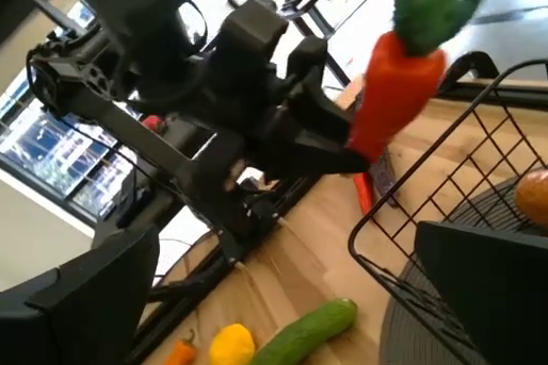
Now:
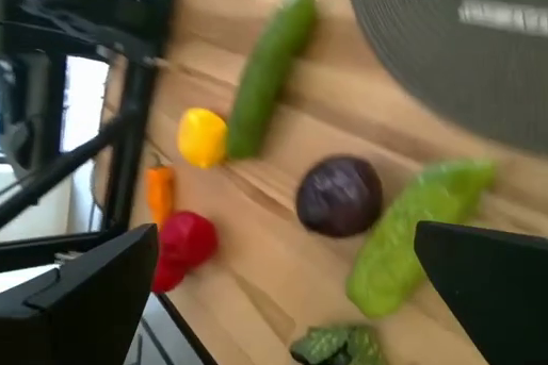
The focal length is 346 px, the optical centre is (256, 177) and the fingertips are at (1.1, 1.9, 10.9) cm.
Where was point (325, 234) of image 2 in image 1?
out of view
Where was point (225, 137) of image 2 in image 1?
out of view
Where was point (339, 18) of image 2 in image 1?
[368, 337]
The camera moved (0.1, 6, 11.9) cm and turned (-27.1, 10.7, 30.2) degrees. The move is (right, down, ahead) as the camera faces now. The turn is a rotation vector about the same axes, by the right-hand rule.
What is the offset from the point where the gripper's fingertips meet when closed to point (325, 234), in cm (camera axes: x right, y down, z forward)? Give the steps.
In image 1: out of view, so can't triangulate
Depth ≈ 24.2 cm
Right of the camera = (x - centre x) × depth / focal length = (325 - 256) × 24.2 / 346 = 4.8 cm
Down from the camera = (y - centre y) × depth / focal length = (234 - 177) × 24.2 / 346 = 4.0 cm
From the fingertips = (right, down, depth) - fingertips = (4.8, 4.0, 24.2) - (1.1, 1.9, 10.9) = (3.7, 2.1, 13.3) cm
If I closed now, would that point be between the fingertips? no
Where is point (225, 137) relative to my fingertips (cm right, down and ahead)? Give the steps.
In image 1: out of view, so can't triangulate
Depth ≈ 34.1 cm
Right of the camera = (x - centre x) × depth / focal length = (225 - 256) × 34.1 / 346 = -3.1 cm
Down from the camera = (y - centre y) × depth / focal length = (137 - 177) × 34.1 / 346 = -3.9 cm
From the fingertips = (right, down, depth) - fingertips = (-3.1, -3.9, 34.1) - (1.1, 1.9, 10.9) = (-4.2, -5.8, 23.2) cm
If I closed now, would that point be between the fingertips? no
